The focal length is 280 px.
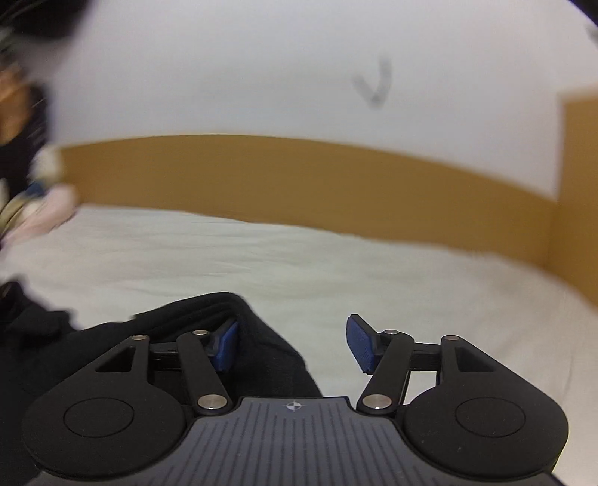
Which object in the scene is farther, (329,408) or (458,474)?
(329,408)

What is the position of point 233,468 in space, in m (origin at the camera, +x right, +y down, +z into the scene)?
(-0.013, 0.037, 0.039)

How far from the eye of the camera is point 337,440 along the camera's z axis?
4.7 cm

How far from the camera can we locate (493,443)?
0.127 ft

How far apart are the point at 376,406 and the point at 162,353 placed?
0.070m

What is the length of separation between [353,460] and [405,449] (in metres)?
0.011

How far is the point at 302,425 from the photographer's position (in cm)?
5.2

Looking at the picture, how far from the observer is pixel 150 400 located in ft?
0.177

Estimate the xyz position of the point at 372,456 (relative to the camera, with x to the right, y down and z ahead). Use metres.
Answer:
(0.013, 0.037, 0.043)

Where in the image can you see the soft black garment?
(262, 348)

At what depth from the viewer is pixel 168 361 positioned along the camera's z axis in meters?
0.083

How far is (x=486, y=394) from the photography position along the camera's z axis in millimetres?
54

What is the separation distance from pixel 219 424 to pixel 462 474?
0.164 feet

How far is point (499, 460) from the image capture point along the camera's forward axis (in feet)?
0.111

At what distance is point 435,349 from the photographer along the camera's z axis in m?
0.090

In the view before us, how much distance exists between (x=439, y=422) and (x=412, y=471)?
0.015m
